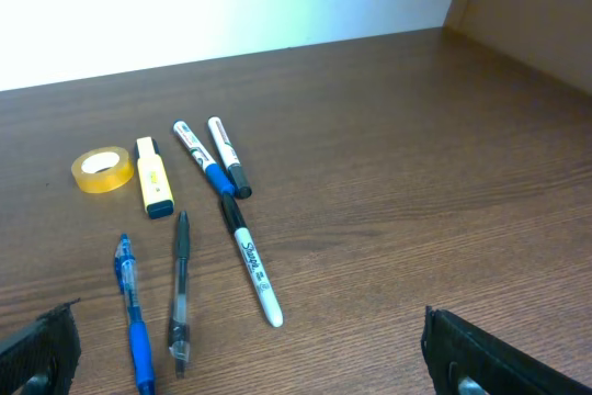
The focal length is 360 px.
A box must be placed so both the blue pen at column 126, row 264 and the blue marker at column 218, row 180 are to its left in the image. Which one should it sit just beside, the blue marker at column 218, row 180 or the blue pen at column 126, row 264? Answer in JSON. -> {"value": "the blue marker"}
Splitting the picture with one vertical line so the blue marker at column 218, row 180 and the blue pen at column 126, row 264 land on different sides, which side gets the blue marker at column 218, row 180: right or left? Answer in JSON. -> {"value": "right"}
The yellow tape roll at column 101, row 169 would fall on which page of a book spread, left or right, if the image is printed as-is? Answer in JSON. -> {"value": "left"}
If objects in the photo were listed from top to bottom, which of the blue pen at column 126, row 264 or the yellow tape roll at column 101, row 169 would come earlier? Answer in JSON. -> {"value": "the yellow tape roll"}
